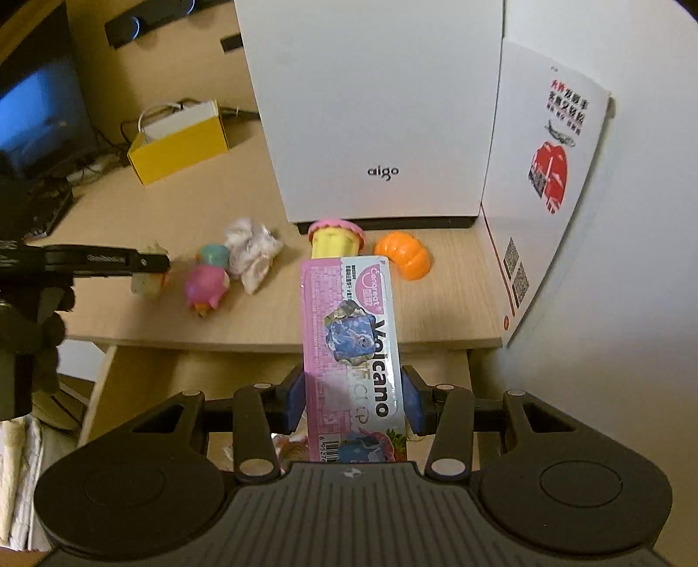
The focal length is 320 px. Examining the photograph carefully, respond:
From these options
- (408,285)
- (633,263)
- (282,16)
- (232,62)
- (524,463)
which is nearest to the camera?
(524,463)

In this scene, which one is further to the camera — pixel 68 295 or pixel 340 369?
pixel 68 295

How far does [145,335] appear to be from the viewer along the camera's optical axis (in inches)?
11.40

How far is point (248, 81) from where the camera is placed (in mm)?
566

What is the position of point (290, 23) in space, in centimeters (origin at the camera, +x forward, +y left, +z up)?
(17.0, 4.3, 19.0)

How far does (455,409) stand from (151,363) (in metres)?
0.42

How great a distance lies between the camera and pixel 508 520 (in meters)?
0.04

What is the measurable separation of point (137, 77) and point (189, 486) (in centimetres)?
85.7

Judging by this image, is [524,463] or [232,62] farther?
[232,62]

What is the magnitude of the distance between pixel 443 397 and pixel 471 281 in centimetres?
21.8

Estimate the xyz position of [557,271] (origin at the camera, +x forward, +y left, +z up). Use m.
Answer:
(0.191, -0.139, 0.016)

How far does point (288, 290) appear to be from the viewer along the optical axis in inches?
12.10

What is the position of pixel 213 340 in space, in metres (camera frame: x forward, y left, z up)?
(0.278, 0.124, -0.042)

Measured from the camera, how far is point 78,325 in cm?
31.0

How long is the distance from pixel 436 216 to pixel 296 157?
0.15 metres

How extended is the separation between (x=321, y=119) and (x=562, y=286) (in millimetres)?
216

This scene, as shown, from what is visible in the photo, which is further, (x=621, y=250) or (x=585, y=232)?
(x=585, y=232)

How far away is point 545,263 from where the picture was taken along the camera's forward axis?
20.1cm

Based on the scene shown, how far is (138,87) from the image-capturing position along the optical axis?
0.54 m

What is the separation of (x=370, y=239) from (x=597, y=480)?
0.977 feet

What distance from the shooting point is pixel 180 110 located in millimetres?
589

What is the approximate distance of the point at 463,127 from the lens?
0.23m

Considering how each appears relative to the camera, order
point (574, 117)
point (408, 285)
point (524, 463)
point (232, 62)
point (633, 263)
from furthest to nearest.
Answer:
point (232, 62) > point (408, 285) > point (574, 117) > point (633, 263) > point (524, 463)
